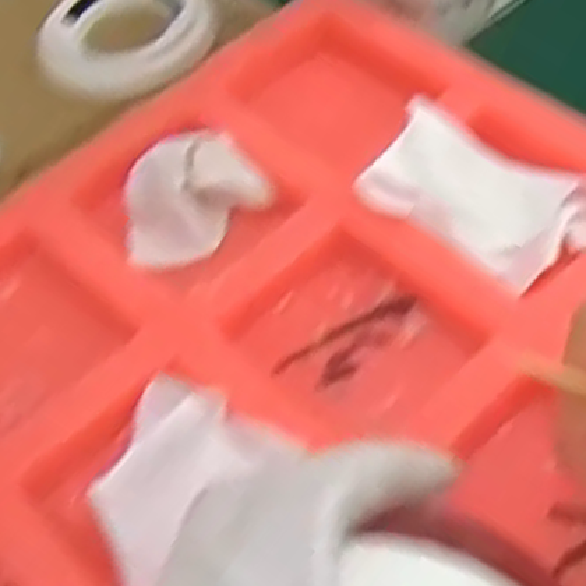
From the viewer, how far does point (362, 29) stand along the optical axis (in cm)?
39.3

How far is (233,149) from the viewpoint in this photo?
14.16 inches

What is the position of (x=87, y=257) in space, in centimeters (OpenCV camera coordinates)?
(-6.5, -1.2, 34.6)

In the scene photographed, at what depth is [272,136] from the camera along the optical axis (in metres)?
0.369

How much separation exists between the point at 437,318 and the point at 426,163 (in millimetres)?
56

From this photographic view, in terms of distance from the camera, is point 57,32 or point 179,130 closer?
point 179,130

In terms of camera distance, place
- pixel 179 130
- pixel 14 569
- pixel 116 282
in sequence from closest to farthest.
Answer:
pixel 14 569 < pixel 116 282 < pixel 179 130

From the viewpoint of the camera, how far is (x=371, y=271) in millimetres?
337

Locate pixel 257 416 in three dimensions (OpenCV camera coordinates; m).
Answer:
(-0.010, 0.034, 0.298)

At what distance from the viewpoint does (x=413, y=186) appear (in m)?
0.342

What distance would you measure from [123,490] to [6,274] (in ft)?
0.318

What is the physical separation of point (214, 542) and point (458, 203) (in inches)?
6.65

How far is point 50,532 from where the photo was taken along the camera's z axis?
29.0 centimetres

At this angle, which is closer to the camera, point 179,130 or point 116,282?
point 116,282

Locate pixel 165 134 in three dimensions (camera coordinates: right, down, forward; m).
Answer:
(-0.044, -0.055, 0.372)

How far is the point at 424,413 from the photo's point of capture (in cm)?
30.8

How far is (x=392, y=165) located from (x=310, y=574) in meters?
0.176

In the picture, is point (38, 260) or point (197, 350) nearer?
point (197, 350)

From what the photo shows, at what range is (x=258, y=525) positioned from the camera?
8.00 inches

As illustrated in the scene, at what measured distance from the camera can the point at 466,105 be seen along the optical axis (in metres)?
0.363

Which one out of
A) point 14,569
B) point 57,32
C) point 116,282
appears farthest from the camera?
point 57,32

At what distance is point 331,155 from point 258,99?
0.125 ft
